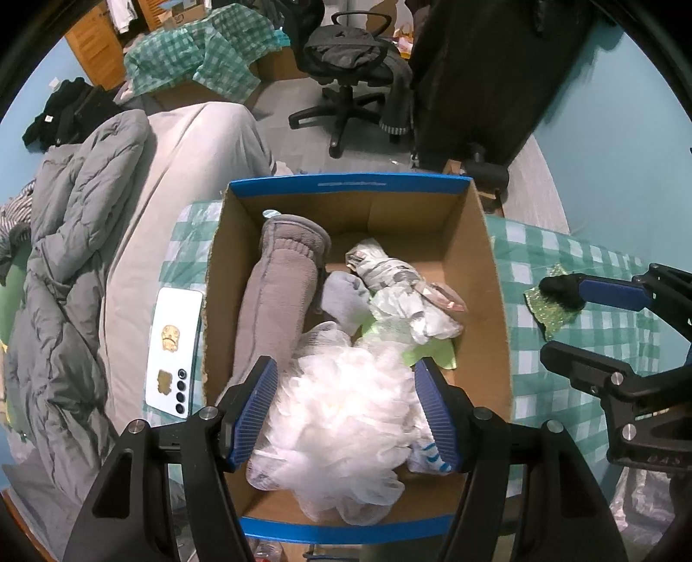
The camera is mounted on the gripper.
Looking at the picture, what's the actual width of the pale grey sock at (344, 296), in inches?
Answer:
Edge to edge, the pale grey sock at (344, 296) spans 2.0 in.
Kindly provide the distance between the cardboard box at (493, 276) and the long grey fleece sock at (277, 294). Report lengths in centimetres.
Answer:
The distance from the cardboard box at (493, 276) to the long grey fleece sock at (277, 294) is 16.4 cm.
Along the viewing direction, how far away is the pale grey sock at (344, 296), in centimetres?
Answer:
From the viewpoint of this photo, the pale grey sock at (344, 296) is 22.7 cm away.
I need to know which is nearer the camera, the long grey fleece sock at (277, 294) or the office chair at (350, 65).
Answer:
Between the office chair at (350, 65) and the long grey fleece sock at (277, 294), the nearer to the camera turns out to be the long grey fleece sock.
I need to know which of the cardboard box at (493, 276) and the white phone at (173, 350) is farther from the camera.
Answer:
In this photo, of the cardboard box at (493, 276) and the white phone at (173, 350), the more distant one is the white phone.
